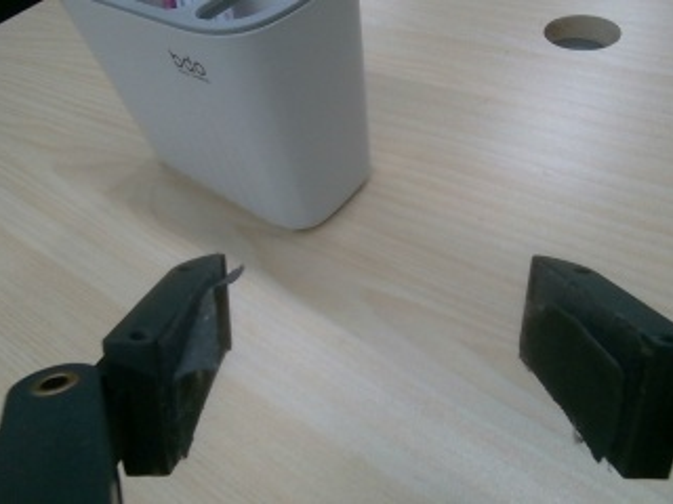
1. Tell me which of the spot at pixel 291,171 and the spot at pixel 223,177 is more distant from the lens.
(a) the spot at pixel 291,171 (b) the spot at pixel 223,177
(b) the spot at pixel 223,177
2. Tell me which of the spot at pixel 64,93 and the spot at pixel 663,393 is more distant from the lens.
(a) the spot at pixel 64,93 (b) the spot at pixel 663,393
(a) the spot at pixel 64,93
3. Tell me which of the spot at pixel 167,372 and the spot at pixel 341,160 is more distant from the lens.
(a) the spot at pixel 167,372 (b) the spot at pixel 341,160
(b) the spot at pixel 341,160
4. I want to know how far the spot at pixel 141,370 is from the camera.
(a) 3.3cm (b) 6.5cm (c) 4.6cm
(b) 6.5cm
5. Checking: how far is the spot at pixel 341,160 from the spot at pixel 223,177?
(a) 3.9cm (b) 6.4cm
(b) 6.4cm
